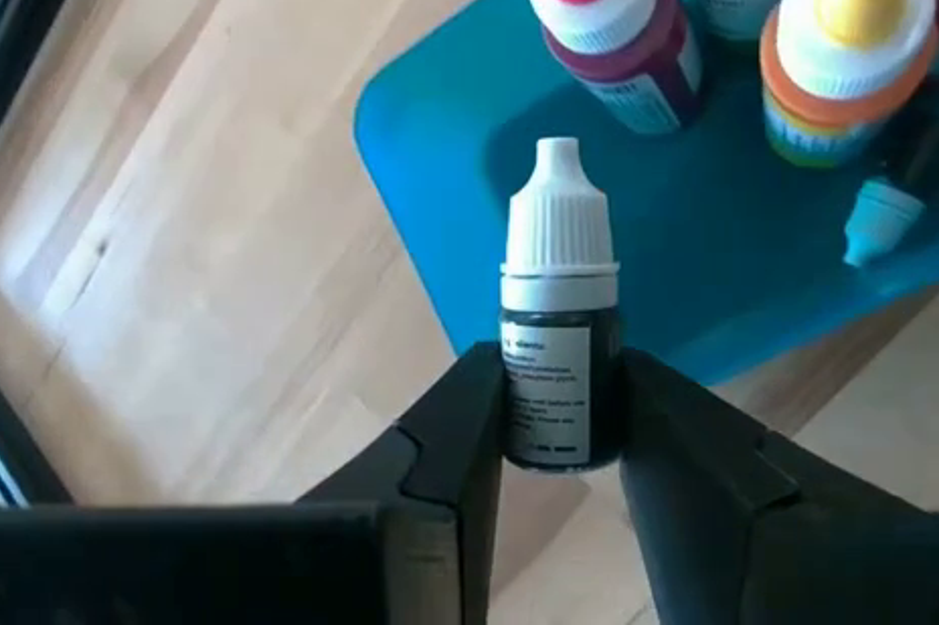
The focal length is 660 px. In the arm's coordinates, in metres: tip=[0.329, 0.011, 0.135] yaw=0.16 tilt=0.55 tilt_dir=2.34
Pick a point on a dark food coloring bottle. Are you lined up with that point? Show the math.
Dark food coloring bottle: pixel (559, 334)
Where the gripper would land: (571, 381)
Error right in the image ≈ 0.003 m
Error up in the image ≈ 0.008 m
Image right, in the arm's axes = (cos(yaw), sin(yaw)) = (cos(0.16), sin(0.16)) = (0.987, 0.159)
Image up, in the arm's axes = (-sin(yaw), cos(yaw)) = (-0.159, 0.987)
Move = error right * image right + error up * image up = 0.003 * (0.987, 0.159) + 0.008 * (-0.159, 0.987) = (0.002, 0.008) m
Goal = tip + move = (0.329, 0.011) + (0.002, 0.008) = (0.331, 0.019) m
Length of the move = sqrt(0.002^2 + 0.008^2) = 0.008 m
Lined up (within 0.02 m)? 0.008 < 0.02, so yes
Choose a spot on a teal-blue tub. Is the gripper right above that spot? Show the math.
Teal-blue tub: pixel (464, 138)
Where the gripper would land: (571, 381)
Error right in the image ≈ -0.047 m
Error up in the image ≈ 0.064 m
Image right, in the arm's axes = (cos(yaw), sin(yaw)) = (cos(0.16), sin(0.16)) = (0.987, 0.159)
Image up, in the arm's axes = (-sin(yaw), cos(yaw)) = (-0.159, 0.987)
Move = error right * image right + error up * image up = -0.047 * (0.987, 0.159) + 0.064 * (-0.159, 0.987) = (-0.057, 0.056) m
Goal = tip + move = (0.329, 0.011) + (-0.057, 0.056) = (0.272, 0.067) m
Length of the move = sqrt((-0.057)^2 + 0.056^2) = 0.080 m
Lined up (within 0.02 m)? 0.080 >= 0.02, so no
